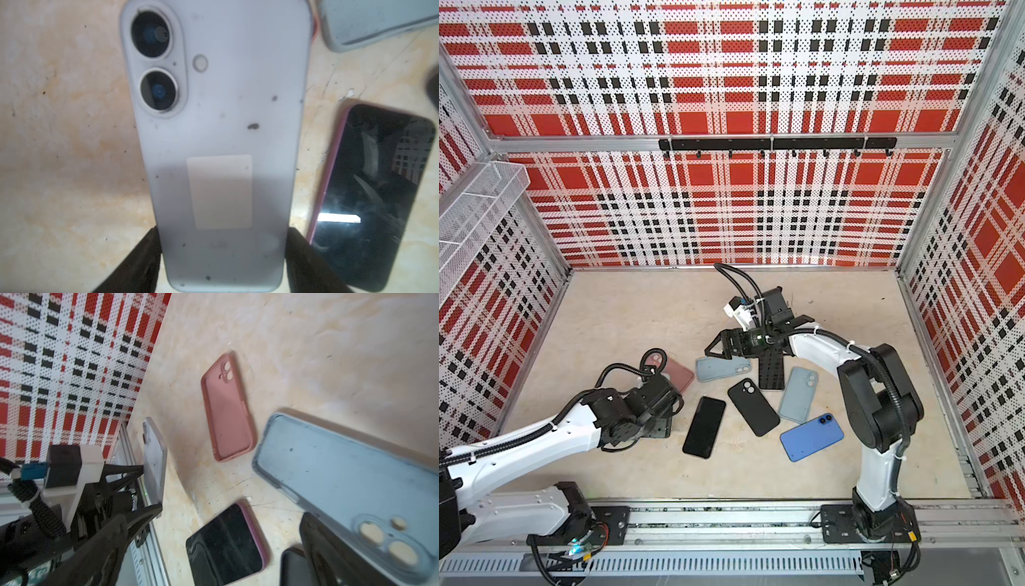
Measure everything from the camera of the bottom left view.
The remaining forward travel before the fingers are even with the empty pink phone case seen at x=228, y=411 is 7.4 inches.
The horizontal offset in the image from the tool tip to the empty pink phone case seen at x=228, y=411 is 1.1 inches right.
